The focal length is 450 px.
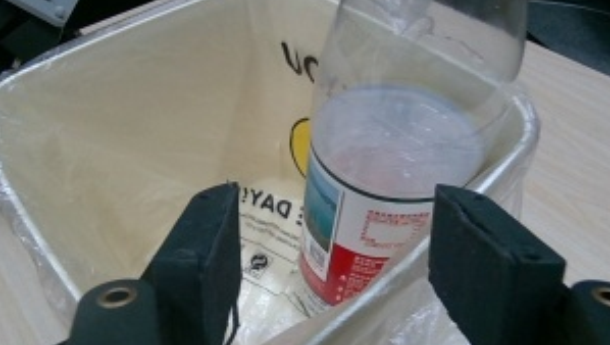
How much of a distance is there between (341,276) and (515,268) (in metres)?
0.125

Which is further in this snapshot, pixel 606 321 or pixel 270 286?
pixel 270 286

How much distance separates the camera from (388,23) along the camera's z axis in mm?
124

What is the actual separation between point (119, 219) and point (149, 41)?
0.326 feet

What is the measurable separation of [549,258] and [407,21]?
0.077 metres

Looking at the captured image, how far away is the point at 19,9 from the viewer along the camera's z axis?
0.822ft

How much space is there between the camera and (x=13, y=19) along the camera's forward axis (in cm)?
25.3

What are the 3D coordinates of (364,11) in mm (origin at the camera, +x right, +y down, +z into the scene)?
(17, -45, 126)

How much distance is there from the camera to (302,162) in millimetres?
293

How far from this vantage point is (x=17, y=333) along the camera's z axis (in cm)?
24.5

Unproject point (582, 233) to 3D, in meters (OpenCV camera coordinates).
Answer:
(0.186, 0.041, 0.298)

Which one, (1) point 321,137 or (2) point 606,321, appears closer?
(2) point 606,321

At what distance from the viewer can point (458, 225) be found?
0.280 feet

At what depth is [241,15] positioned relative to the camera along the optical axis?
0.230 meters

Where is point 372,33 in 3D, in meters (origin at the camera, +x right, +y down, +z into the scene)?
(0.019, -0.039, 0.128)

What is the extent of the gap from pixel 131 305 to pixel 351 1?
4.06 inches

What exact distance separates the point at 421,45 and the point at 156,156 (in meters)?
0.165

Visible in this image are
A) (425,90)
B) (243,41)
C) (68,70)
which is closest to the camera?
(425,90)

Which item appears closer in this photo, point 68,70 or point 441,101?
point 441,101

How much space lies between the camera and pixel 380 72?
0.134 metres

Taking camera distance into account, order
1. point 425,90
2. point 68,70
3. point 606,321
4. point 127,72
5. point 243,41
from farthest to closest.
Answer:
1. point 243,41
2. point 127,72
3. point 68,70
4. point 425,90
5. point 606,321

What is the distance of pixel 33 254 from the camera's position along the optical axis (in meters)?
0.115

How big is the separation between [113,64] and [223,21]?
2.34 inches
